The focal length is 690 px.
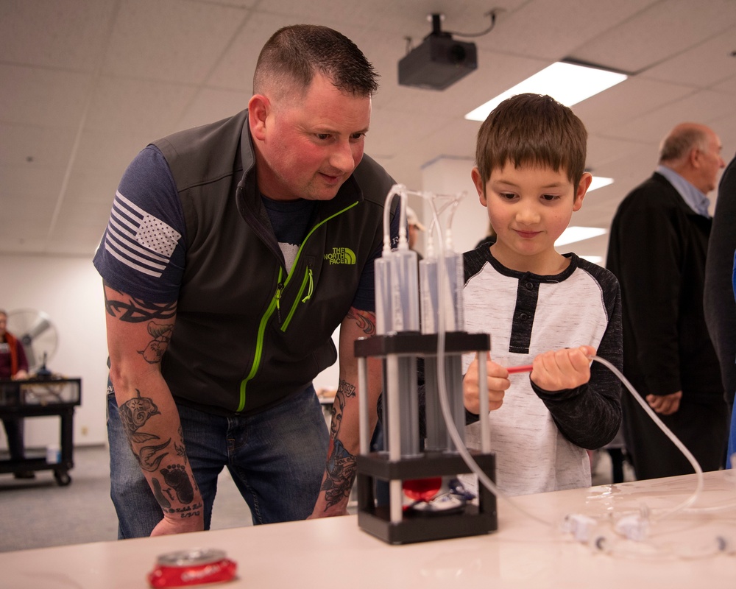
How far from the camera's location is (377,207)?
1375 millimetres

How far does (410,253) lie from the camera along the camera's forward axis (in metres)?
0.72

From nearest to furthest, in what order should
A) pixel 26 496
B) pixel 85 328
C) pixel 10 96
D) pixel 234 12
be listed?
pixel 234 12
pixel 10 96
pixel 26 496
pixel 85 328

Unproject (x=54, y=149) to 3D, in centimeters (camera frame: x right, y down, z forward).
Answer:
(-244, -113, 534)

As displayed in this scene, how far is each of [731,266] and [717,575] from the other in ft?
4.14

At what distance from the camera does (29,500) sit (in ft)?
18.0

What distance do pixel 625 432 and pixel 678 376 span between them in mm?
354

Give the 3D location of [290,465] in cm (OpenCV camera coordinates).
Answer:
(-17, 37, 149)

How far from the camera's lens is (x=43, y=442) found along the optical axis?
10.4m

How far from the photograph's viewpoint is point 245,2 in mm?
3229

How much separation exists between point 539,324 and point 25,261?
1089cm

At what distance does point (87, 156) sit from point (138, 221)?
487 cm

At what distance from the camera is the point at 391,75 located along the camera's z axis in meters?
4.11

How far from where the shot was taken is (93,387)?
10.6 m

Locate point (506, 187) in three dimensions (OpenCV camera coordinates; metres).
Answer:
(0.22, -0.17, 1.07)

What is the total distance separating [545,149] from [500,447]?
0.47 metres

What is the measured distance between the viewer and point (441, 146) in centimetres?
563

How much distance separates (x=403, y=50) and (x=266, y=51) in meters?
2.70

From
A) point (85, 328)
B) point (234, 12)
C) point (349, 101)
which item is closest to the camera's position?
point (349, 101)

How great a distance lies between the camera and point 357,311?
1420mm

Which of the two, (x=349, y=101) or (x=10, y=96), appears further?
(x=10, y=96)

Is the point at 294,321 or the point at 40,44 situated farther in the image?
the point at 40,44

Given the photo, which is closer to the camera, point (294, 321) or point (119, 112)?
point (294, 321)
